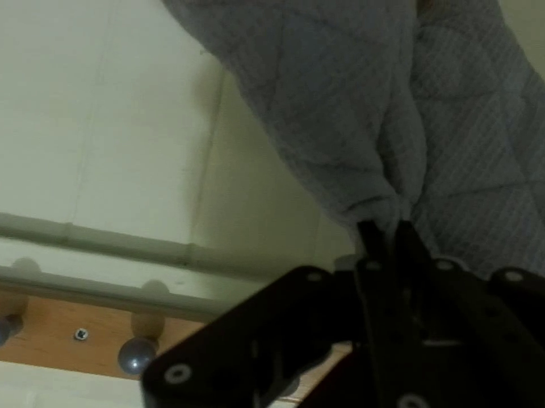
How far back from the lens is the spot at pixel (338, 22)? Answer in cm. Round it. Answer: About 16 centimetres from the camera.
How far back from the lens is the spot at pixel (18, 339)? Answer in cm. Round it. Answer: About 26 centimetres from the camera.
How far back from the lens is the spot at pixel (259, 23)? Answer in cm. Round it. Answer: About 16 centimetres from the camera.
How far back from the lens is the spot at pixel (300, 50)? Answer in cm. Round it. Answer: About 16 centimetres from the camera.
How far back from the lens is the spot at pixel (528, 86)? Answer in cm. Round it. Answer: About 20 centimetres from the camera.
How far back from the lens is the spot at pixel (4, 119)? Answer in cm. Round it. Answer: About 29 centimetres from the camera.
